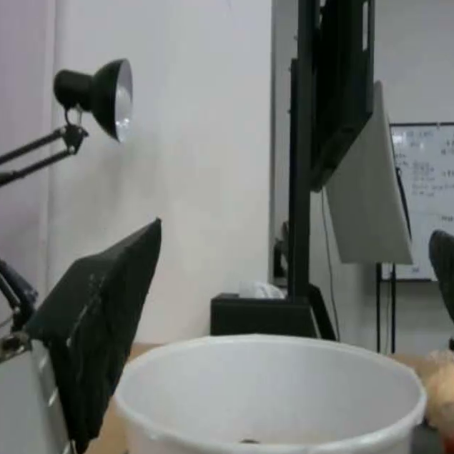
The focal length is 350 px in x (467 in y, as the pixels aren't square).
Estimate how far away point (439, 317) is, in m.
2.865
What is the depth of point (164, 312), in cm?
81.8
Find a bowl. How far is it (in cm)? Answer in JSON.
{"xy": [267, 398], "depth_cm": 36.5}
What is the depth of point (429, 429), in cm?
41.6
